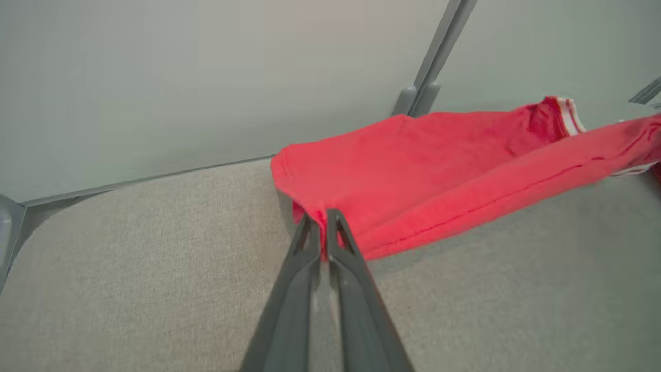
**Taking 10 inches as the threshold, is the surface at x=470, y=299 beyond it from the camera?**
no

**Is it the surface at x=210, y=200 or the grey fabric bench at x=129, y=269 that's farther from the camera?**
the surface at x=210, y=200

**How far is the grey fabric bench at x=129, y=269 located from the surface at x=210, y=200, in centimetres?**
~7.5 centimetres

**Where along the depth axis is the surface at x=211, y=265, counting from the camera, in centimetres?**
~18.8 centimetres

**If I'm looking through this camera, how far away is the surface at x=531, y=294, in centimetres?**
~19.9 centimetres

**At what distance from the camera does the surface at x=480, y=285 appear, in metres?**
~0.196 metres

